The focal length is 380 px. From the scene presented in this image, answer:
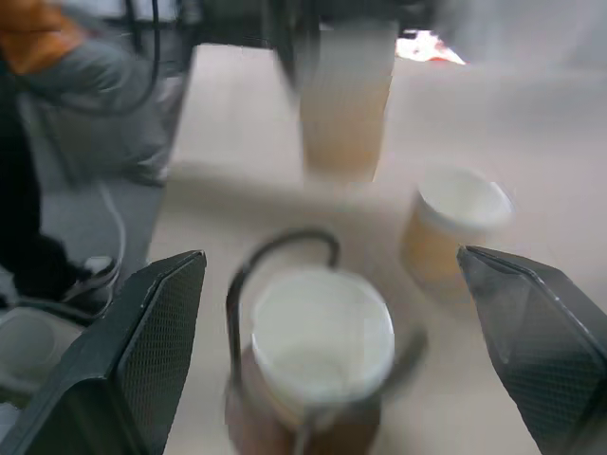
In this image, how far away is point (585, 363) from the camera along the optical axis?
0.199ft

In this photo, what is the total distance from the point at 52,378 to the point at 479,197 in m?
0.323

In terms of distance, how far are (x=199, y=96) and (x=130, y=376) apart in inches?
21.14

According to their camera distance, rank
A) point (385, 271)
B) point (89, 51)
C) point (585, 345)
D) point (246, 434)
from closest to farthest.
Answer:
1. point (585, 345)
2. point (246, 434)
3. point (385, 271)
4. point (89, 51)

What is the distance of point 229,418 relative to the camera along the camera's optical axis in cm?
23.5

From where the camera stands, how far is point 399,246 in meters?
0.358

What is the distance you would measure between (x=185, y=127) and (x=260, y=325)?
14.80 inches

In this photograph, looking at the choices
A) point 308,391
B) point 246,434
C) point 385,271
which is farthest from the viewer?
point 385,271

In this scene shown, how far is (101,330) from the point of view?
0.063m

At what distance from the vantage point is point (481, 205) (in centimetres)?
31.0

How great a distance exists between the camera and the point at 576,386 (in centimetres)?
6.2

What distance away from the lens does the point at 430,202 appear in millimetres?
298

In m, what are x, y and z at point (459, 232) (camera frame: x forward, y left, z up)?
(0.290, -0.125, -0.004)

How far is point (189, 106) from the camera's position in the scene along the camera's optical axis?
1.698 feet

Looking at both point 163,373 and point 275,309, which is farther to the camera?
point 275,309

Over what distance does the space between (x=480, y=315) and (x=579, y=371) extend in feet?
0.101

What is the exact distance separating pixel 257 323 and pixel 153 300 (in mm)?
109

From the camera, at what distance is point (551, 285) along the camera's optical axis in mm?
71

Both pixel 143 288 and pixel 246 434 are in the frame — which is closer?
pixel 143 288

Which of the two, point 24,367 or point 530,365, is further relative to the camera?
point 24,367

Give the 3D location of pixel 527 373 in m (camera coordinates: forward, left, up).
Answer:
(0.074, -0.046, -0.029)

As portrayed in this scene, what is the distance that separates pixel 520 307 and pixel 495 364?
0.017 m

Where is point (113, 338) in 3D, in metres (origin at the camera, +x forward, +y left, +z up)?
(0.061, 0.031, -0.018)
